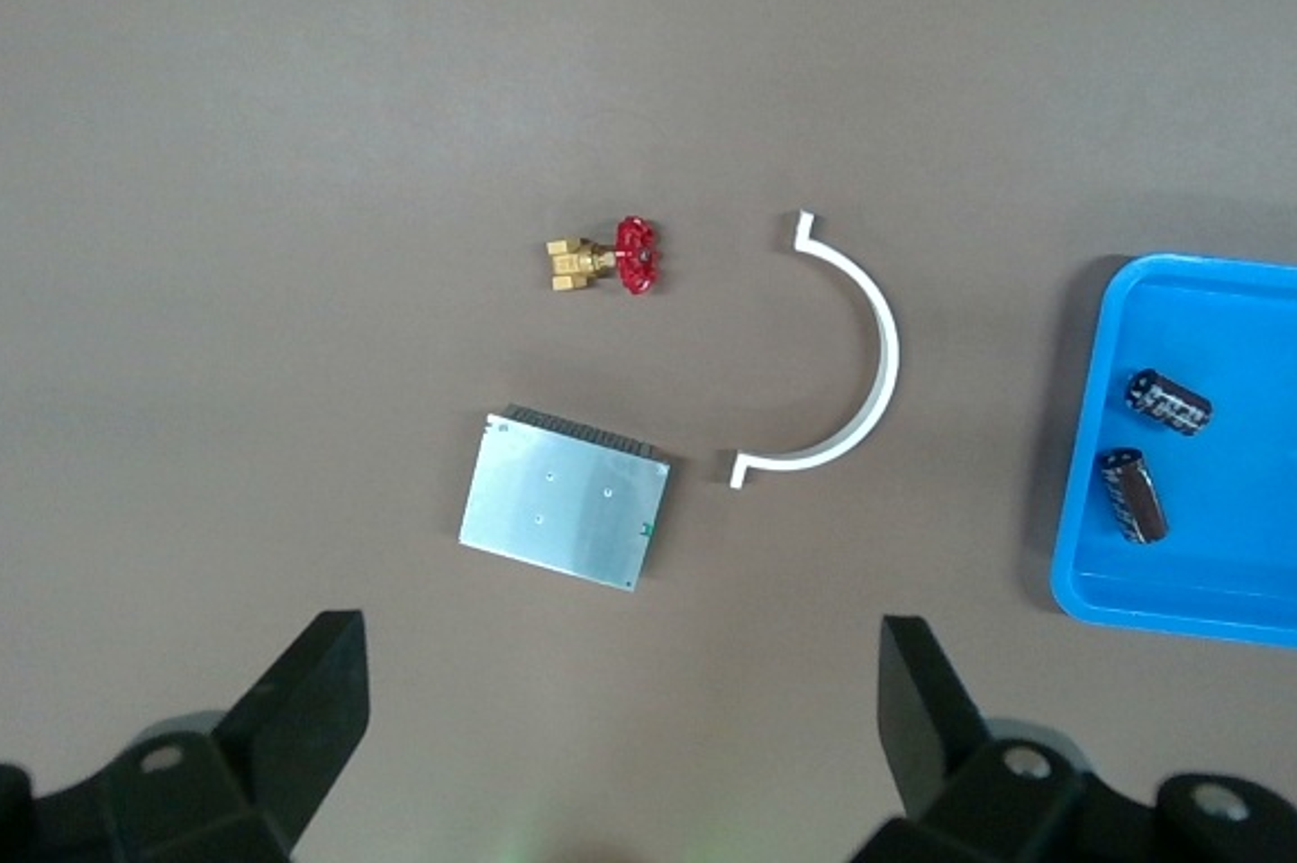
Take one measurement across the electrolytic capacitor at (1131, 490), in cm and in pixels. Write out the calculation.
Physical span ≈ 6.6 cm
Edge pixels: (1117, 450), (1149, 541)
Span in the image = √((1149 − 1117)² + (541 − 450)²) = 96 px
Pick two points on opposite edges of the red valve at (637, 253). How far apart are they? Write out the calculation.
Physical span ≈ 4.9 cm
Edge pixels: (637, 219), (637, 293)
Span in the image = 293 − 219 = 74 px
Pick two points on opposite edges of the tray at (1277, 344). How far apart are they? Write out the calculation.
Physical span ≈ 26.5 cm
Edge pixels: (1217, 636), (1258, 263)
Span in the image = √((1258 − 1217)² + (636 − 263)²) = 375 px
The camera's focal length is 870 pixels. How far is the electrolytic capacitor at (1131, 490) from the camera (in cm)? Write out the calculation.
Depth = focal length × physical span / span in the image = 870 × 6.6 / 96 = 59.8 cm
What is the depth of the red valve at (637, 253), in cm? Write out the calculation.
Depth = focal length × physical span / span in the image = 870 × 4.9 / 74 = 57.6 cm
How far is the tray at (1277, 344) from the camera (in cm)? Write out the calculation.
Depth = focal length × physical span / span in the image = 870 × 26.5 / 375 = 61.5 cm
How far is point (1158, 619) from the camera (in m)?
0.61
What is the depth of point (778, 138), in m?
0.60
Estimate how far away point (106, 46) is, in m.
0.61
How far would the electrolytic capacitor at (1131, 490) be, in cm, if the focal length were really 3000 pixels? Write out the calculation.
Depth = focal length × physical span / span in the image = 3000 × 6.6 / 96 = 206.2 cm
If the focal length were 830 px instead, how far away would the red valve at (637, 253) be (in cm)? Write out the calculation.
Depth = focal length × physical span / span in the image = 830 × 4.9 / 74 = 55.0 cm
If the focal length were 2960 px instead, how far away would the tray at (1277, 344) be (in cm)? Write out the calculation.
Depth = focal length × physical span / span in the image = 2960 × 26.5 / 375 = 209.2 cm
